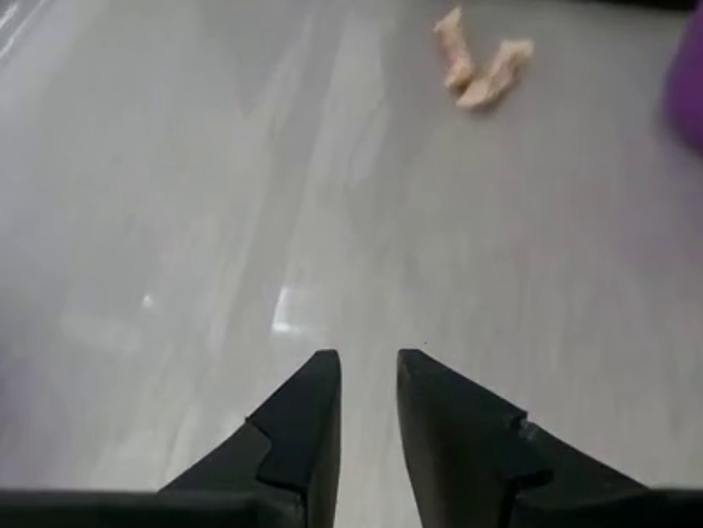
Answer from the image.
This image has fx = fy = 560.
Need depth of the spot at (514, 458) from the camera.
65 mm or so.
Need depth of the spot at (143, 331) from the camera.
It's roughly 280 mm from the lens.
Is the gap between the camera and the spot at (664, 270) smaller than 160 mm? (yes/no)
no
